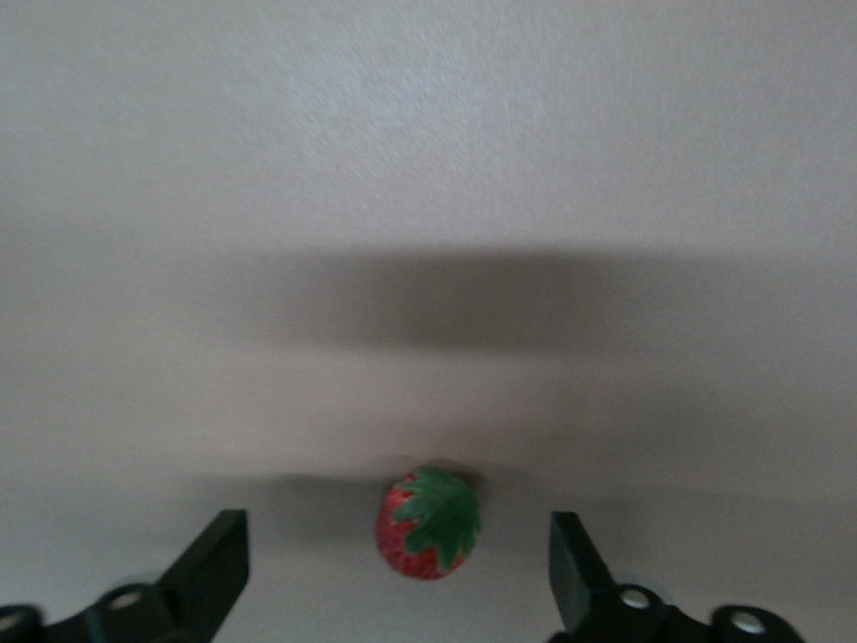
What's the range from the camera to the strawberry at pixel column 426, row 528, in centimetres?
Maybe 14.8 centimetres.
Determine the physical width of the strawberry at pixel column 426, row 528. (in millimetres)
Roughly 29 millimetres.
